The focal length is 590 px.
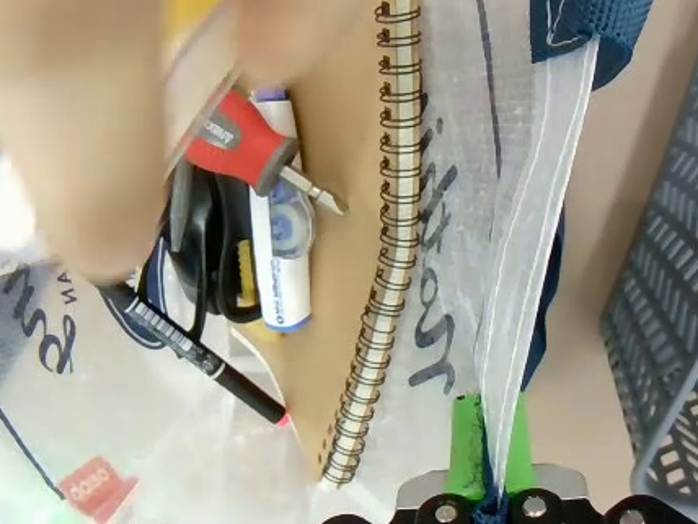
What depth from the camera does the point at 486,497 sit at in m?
0.10

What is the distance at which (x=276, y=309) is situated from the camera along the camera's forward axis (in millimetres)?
194

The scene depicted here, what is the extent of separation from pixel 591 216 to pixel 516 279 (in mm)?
216

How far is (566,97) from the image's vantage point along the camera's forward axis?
3.46 inches

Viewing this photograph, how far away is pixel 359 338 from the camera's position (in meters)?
0.17

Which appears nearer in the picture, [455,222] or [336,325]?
[455,222]

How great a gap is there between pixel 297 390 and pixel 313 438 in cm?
1.8

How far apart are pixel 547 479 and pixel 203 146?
0.12 m

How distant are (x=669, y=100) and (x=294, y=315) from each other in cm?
21.8

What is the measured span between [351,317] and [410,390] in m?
0.03

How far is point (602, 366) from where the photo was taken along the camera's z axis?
318 mm

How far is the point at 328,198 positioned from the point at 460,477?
0.09 meters

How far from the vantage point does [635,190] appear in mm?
282

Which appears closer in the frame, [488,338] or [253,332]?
[488,338]

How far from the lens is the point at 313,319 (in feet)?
0.64

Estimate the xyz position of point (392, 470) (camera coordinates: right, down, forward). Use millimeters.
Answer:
(13, 63, 171)

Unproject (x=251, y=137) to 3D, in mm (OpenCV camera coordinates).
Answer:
(-26, -34, 158)

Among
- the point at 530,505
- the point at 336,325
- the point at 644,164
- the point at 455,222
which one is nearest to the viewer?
the point at 530,505

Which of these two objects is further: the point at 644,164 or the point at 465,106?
the point at 644,164

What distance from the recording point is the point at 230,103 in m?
0.15

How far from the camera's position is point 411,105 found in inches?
5.21

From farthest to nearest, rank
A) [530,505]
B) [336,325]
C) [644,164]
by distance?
[644,164] → [336,325] → [530,505]

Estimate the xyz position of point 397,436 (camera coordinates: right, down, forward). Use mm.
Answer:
(14, 50, 167)
